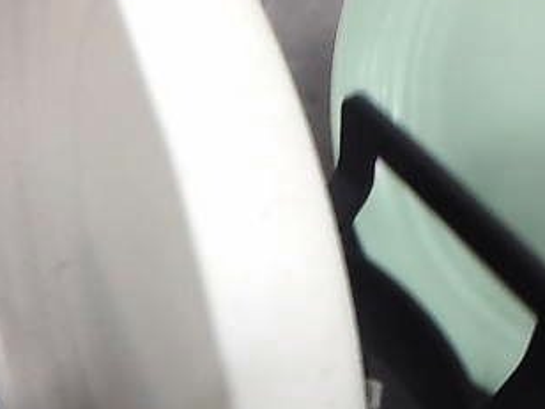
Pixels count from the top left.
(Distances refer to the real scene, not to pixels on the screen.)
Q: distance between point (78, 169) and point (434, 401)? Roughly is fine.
Approximately 13 cm
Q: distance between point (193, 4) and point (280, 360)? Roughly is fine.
Approximately 3 cm
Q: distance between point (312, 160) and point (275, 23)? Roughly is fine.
Approximately 34 cm
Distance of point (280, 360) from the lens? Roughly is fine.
Approximately 7 cm
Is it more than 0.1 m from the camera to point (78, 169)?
Yes
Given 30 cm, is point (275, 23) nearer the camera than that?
No
